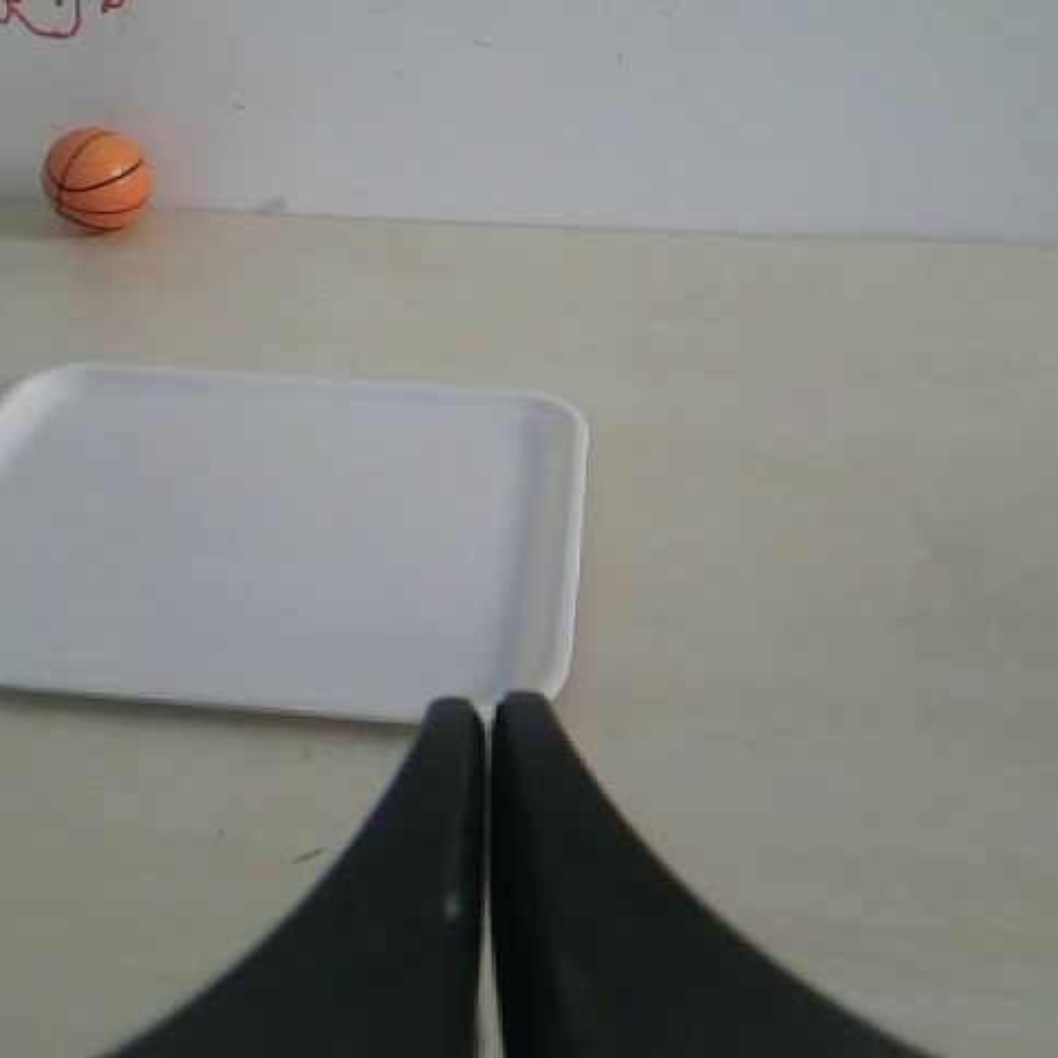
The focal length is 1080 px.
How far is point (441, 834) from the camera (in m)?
0.086
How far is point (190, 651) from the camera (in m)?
0.375
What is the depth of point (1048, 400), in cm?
50.6
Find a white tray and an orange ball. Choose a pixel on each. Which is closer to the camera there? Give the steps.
White tray: at (195, 538), depth ≈ 42.4 cm
Orange ball: at (98, 170), depth ≈ 63.1 cm
Depths: 42.4 < 63.1
Closer: white tray
